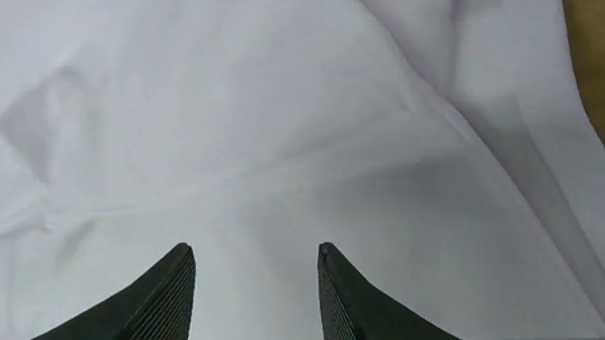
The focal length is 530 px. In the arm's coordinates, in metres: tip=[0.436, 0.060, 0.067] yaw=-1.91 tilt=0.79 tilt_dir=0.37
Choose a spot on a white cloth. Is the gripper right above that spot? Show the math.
White cloth: at (251, 63)
Going straight down, the gripper lands at: (336, 204)
Gap right in the image ≈ -0.034 m
Gap up in the image ≈ 0.049 m
Image right, in the arm's axes = (cos(yaw), sin(yaw)) = (cos(-1.91), sin(-1.91)) = (-0.333, -0.943)
Image up, in the arm's axes = (-sin(yaw), cos(yaw)) = (0.943, -0.333)
Move = gap right * image right + gap up * image up = -0.034 * (-0.333, -0.943) + 0.049 * (0.943, -0.333) = (0.058, 0.016) m
Goal = tip + move = (0.436, 0.060) + (0.058, 0.016) = (0.494, 0.076) m
Distance to move = sqrt(0.058^2 + 0.016^2) = 0.060 m
Lined up (within 0.02 m)? 0.060 >= 0.02, so no
